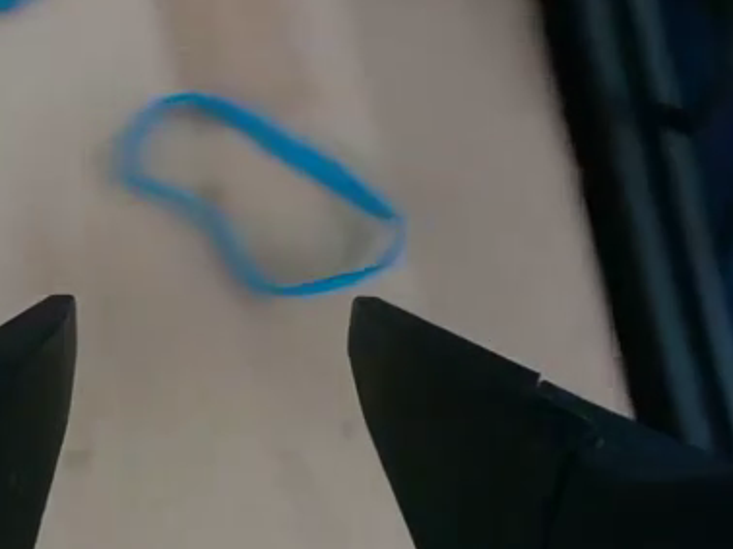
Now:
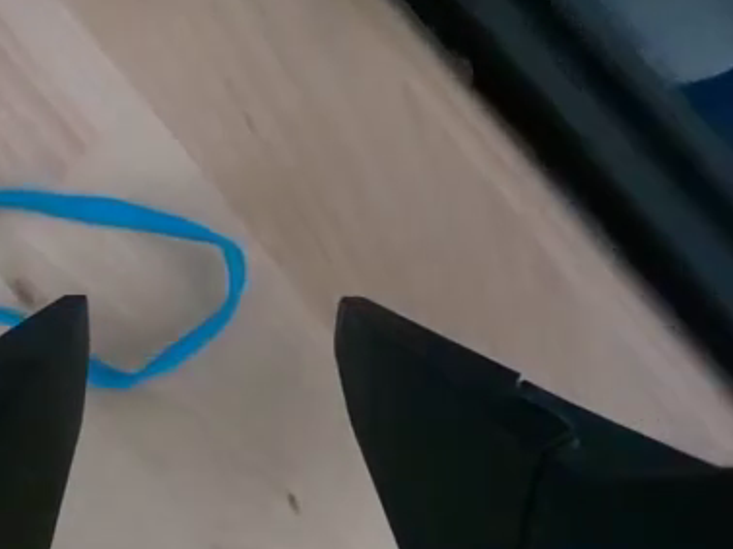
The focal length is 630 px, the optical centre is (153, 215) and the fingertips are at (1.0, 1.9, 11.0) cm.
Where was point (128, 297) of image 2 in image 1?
[290, 228]
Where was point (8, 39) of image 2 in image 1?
out of view
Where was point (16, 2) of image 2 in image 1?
out of view
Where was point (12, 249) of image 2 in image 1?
[220, 157]
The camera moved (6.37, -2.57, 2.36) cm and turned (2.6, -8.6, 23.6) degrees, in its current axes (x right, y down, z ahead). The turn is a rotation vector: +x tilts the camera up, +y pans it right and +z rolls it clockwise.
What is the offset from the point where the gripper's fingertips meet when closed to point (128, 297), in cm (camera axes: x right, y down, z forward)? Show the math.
Same point in image 1: (290, 228)
Lens distortion: small
Corrected for the turn = (290, 228) rotated by (-2.6, 8.6, -23.6) degrees = (390, 179)
Parallax in x = 390 - 128 = 262 px
Pixels from centre = 390 - 153 = 237 px
Depth = (focal length · move right - pixels from centre · move ahead) / parallax = (630 · 6.37 - 237 · 2.36) / 262 = (4013.1 - 559.32) / 262 = 3453.78 / 262 = 13.2 cm
Right of the camera = (x - centre x) · depth / focal length = (128 - 153) · 13.2 / 630 = -0.5 cm
Down from the camera = (y - centre y) · depth / focal length = (297 - 215) · 13.2 / 630 = 1.7 cm
From the fingertips = (right, down, depth) - fingertips = (-0.5, 1.7, 13.2) - (1.0, 1.9, 11.0) = (-1.5, -0.2, 2.2) cm
Between the fingers? no
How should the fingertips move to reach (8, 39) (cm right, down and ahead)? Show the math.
Same point in image 1: out of view, so can't triangulate
Depth ≈ 13.4 cm
Right of the camera = (x - centre x) · depth / focal length = (8 - 153) · 13.4 / 630 = -3.1 cm
Down from the camera = (y - centre y) · depth / focal length = (39 - 215) · 13.4 / 630 = -3.7 cm
From the fingertips = (right, down, depth) - fingertips = (-3.1, -3.7, 13.4) - (1.0, 1.9, 11.0) = (-4.1, -5.6, 2.4) cm
Between the fingers? no
